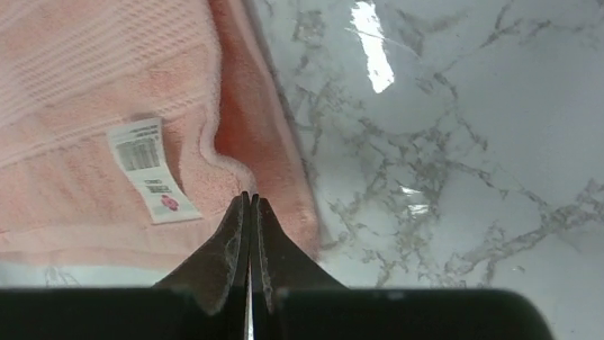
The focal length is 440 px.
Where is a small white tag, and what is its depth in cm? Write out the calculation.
Pixel: (137, 143)
Opposite edges: (131, 124), (172, 221)
Span in pixels = √((172 - 131)² + (221 - 124)²) = 105 px
Physical span ≈ 5.0 cm
Depth = focal length · physical span / span in pixels = 440 · 5.0 / 105 = 21.0 cm
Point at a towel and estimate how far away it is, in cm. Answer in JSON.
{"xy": [64, 19], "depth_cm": 19.9}
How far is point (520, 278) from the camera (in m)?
0.135
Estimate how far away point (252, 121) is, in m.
0.166
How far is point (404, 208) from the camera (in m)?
0.148
